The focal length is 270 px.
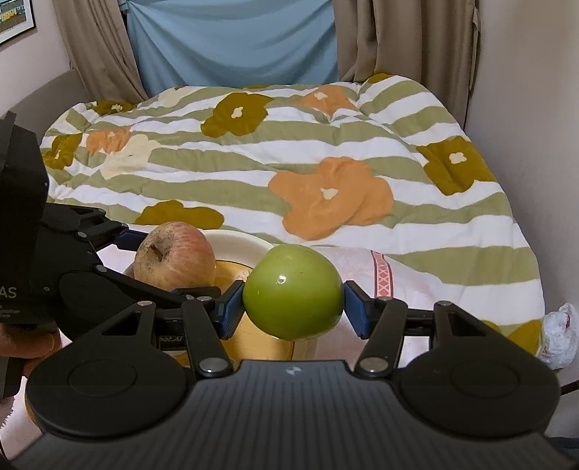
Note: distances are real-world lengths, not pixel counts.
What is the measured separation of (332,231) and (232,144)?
0.41 m

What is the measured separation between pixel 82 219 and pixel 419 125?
2.837 ft

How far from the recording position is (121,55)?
103.3 cm

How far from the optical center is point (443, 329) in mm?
70

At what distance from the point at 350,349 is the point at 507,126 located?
0.98m

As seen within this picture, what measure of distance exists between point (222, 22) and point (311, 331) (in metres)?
1.47

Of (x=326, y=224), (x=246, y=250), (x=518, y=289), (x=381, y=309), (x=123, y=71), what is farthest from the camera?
(x=123, y=71)

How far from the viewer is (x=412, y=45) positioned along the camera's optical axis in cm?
79.5

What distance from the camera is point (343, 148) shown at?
66.5 cm

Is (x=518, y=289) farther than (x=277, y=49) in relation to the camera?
No

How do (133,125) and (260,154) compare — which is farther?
(133,125)

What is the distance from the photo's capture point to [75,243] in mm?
138

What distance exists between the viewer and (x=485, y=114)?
2.675 ft

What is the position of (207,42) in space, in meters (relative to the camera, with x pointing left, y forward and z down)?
(0.434, 1.110, -0.995)

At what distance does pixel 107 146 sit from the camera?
851 mm

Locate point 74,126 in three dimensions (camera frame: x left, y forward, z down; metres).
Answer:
(1.051, 0.934, -0.509)

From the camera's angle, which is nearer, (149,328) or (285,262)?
(149,328)

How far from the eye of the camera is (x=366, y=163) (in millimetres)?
622

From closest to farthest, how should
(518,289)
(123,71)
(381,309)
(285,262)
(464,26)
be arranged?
(381,309), (285,262), (518,289), (464,26), (123,71)

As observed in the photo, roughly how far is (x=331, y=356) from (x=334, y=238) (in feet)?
1.14

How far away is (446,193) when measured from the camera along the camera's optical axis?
1.800 feet

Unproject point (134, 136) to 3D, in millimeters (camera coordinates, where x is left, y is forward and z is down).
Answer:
(593, 872, -367)

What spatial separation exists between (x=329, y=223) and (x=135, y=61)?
1.48m
